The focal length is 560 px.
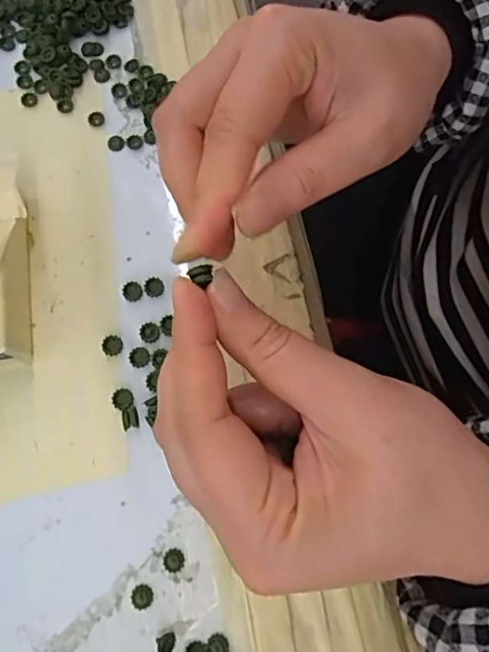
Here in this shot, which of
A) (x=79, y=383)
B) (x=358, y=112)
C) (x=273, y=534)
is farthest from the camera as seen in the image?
(x=79, y=383)

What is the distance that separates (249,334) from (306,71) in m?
0.087

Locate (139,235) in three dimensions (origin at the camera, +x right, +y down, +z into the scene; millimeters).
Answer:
(-50, -44, 259)

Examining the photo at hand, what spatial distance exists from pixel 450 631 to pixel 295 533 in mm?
69

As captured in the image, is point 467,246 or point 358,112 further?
point 467,246

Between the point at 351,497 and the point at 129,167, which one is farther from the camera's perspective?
the point at 129,167

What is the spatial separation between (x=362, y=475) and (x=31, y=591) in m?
0.149

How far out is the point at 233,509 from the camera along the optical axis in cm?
15.9

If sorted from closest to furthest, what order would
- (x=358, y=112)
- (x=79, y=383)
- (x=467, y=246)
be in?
(x=358, y=112) < (x=79, y=383) < (x=467, y=246)

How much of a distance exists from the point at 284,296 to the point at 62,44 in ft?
0.570

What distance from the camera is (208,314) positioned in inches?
6.59

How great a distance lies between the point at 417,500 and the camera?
0.537 feet

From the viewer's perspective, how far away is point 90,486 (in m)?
0.241

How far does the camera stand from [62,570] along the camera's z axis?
236 millimetres

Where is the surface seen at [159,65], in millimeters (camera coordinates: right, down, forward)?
(-45, -136, 271)

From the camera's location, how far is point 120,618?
0.234 metres

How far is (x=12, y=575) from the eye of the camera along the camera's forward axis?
0.236 metres

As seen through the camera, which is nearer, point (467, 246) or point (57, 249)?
point (57, 249)

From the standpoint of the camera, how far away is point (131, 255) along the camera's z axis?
0.843ft

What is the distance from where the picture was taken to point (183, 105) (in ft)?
0.580

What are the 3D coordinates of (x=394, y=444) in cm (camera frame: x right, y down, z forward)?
(4.2, 3.1, 16.5)

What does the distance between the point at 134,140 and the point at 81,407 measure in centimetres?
12.9

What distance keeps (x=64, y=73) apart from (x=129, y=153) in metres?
0.056
